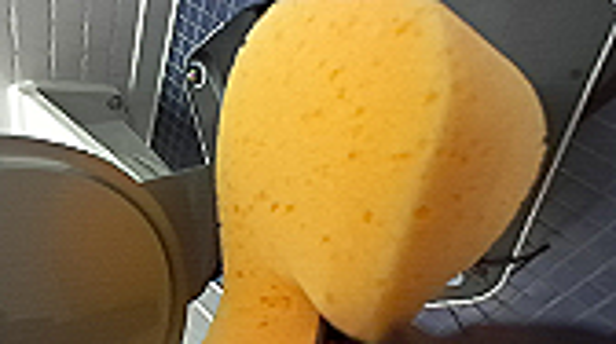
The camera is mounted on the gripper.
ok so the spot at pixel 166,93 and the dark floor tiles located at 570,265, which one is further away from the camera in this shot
The spot at pixel 166,93.
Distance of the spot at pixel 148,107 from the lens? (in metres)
1.145 metres.
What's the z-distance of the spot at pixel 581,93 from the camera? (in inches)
13.0 inches.
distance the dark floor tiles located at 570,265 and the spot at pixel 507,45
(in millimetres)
541 millimetres.
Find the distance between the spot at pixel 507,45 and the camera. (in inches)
14.0 inches.
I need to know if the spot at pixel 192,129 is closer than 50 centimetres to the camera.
No.
